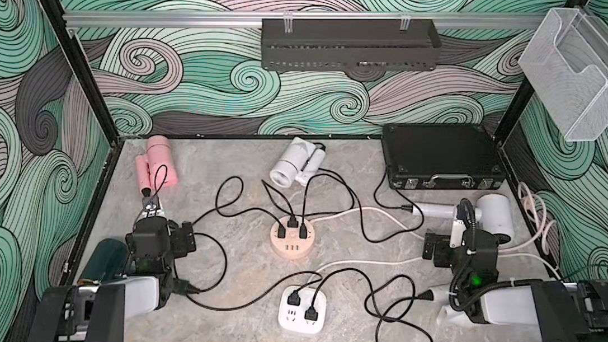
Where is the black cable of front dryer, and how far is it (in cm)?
(429, 294), 89.1 cm
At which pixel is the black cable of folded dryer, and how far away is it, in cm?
(292, 221), 99.0 cm
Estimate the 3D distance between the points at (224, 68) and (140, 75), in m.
0.230
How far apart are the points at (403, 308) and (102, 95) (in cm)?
97.3
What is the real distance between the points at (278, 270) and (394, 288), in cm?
27.0
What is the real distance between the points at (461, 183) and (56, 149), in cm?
102.8
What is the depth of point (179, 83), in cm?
113.6
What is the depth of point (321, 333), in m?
0.857
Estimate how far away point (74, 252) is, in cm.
104.6
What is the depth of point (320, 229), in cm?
102.4
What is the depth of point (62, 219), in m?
1.013
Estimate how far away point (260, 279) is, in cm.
94.4
